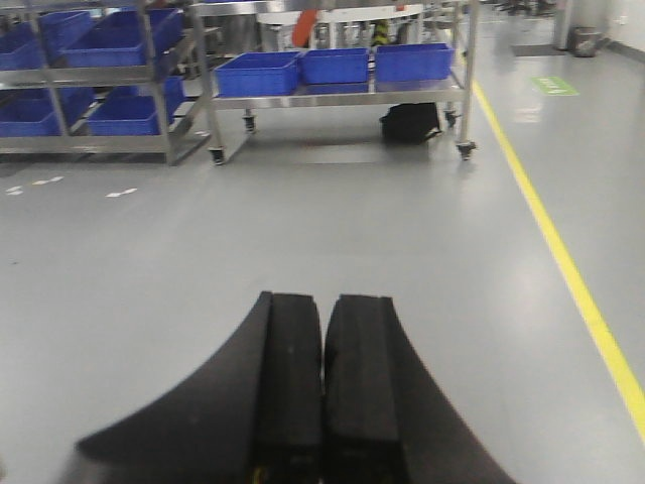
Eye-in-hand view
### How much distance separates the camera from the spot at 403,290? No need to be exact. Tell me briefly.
Around 1.7 metres.

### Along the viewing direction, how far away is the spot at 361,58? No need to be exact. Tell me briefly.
Approximately 3.0 metres.

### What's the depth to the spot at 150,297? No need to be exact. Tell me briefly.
Estimated at 1.8 metres.

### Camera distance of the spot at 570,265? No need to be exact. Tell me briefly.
That's 1.8 metres.

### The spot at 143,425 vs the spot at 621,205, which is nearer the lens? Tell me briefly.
The spot at 143,425 is nearer the lens.

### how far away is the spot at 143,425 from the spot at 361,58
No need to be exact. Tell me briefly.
Just about 3.1 metres.

